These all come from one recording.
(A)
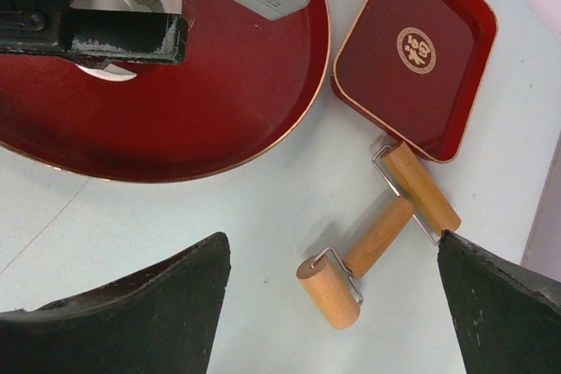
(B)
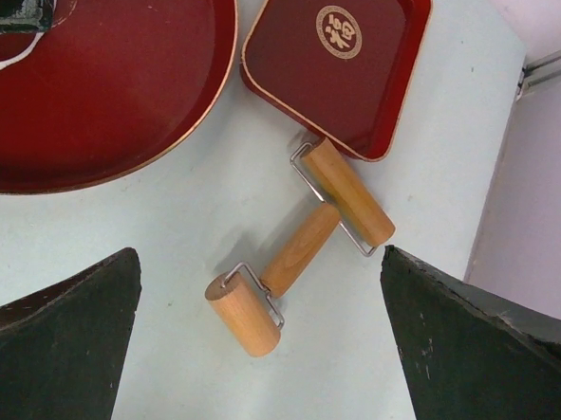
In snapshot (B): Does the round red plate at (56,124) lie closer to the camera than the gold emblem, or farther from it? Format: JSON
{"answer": "closer"}

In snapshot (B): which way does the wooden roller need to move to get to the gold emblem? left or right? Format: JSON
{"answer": "right"}

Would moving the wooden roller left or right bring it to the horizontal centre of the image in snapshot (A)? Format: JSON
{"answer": "left"}

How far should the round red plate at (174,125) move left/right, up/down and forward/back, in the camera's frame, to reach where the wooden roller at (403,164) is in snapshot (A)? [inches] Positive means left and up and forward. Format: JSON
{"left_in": -7.6, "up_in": -1.0, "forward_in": 2.4}

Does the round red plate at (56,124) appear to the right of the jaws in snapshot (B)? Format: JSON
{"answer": false}

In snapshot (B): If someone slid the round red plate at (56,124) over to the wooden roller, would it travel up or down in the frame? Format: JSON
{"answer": "down"}

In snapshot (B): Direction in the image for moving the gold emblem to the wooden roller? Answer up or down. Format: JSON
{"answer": "down"}

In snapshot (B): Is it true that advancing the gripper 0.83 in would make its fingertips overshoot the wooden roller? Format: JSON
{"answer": false}

